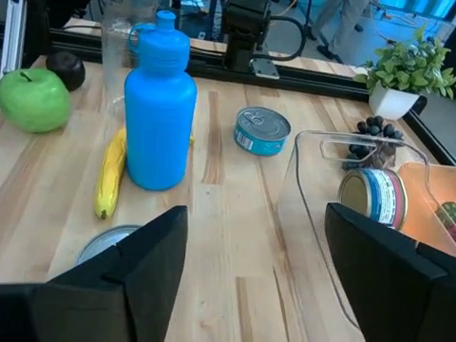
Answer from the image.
how should u move the fingers to reach the blue bottle at (161,90) (side, height, depth)
Options: right: 8.0 centimetres, down: 2.2 centimetres, forward: 20.3 centimetres | left: 8.0 centimetres, up: 2.2 centimetres, forward: 20.3 centimetres | right: 8.0 centimetres, up: 2.2 centimetres, forward: 20.3 centimetres | left: 8.0 centimetres, down: 2.2 centimetres, forward: 20.3 centimetres
left: 8.0 centimetres, up: 2.2 centimetres, forward: 20.3 centimetres
what's the forward distance to the tin can at (261,131) from the fingertips along the approach axis
Options: 85.9 centimetres | 133.4 centimetres | 55.3 centimetres | 35.6 centimetres
35.6 centimetres
